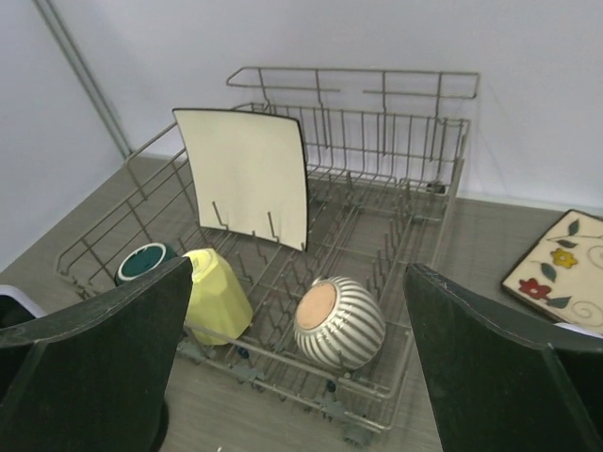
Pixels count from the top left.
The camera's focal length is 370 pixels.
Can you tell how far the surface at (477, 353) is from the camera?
Approximately 8.6 cm.
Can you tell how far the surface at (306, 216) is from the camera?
Approximately 54.9 cm.
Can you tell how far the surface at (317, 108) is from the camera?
Approximately 69.3 cm.
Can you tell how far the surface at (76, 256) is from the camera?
Approximately 71.0 cm.
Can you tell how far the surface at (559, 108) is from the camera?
Approximately 54.0 cm.
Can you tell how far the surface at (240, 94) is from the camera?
Approximately 74.2 cm.
